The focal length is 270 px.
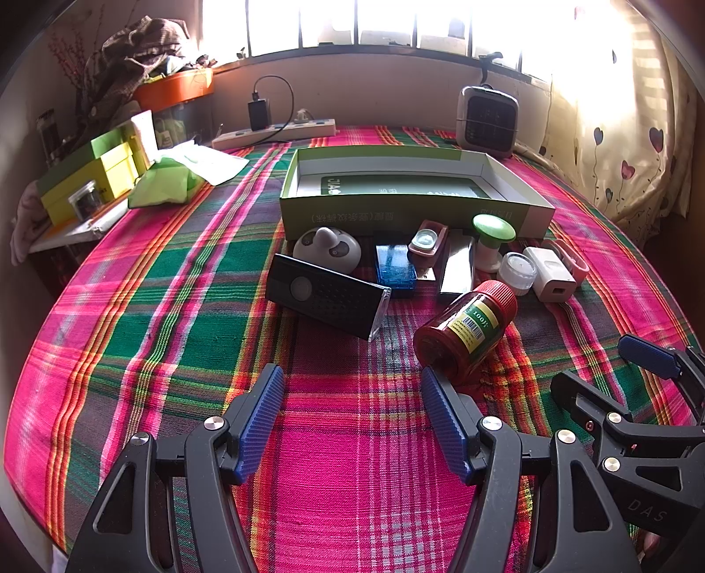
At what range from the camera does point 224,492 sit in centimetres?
4.8

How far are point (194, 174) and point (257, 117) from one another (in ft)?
0.93

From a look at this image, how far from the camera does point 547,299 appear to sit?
6.18 inches

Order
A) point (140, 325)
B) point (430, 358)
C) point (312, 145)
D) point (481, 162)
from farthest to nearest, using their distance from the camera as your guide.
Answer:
point (312, 145) > point (481, 162) > point (140, 325) > point (430, 358)

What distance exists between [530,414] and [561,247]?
15.3 centimetres

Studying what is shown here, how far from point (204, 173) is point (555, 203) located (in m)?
0.47

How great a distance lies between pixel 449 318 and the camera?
0.11m

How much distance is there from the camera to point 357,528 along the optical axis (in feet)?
0.25

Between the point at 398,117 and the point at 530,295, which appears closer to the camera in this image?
the point at 530,295

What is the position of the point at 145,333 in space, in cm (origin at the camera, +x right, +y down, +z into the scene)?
(-13.8, 2.3, 14.2)

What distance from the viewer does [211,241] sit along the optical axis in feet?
0.69

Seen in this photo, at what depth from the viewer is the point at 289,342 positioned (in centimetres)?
14.1

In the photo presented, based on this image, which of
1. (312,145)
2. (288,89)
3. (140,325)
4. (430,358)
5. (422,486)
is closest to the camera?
(422,486)

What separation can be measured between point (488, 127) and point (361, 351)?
1.588 feet

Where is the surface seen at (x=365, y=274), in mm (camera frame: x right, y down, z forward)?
(9, -16, 176)

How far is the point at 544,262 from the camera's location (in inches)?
6.24

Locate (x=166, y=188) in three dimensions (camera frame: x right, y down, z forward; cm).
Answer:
(-22.3, -13.3, 25.0)

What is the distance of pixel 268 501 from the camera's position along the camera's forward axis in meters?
0.08

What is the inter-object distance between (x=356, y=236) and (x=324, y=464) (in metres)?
0.16

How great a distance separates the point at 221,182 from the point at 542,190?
1.479ft

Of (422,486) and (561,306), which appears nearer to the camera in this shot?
(422,486)

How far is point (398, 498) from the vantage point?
3.39 inches

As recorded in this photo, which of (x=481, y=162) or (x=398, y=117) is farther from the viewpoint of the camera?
(x=398, y=117)
